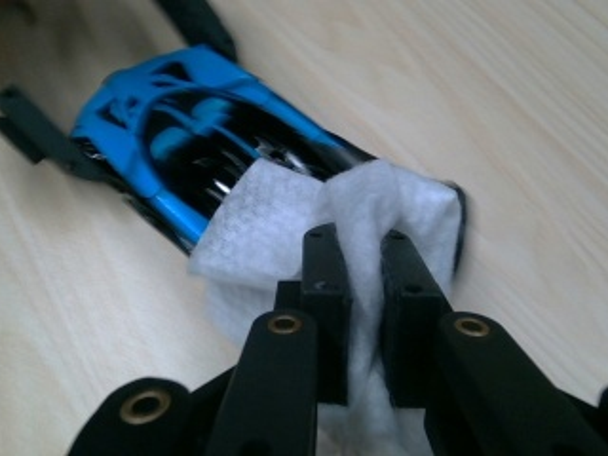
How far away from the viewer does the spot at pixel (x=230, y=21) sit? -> 8.1 inches
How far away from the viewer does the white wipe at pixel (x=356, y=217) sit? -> 3.4 inches
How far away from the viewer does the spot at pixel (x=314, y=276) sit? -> 2.9 inches
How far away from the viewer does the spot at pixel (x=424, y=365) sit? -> 2.8 inches
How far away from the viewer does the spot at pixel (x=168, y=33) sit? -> 7.9 inches
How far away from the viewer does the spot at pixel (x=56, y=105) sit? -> 7.1 inches
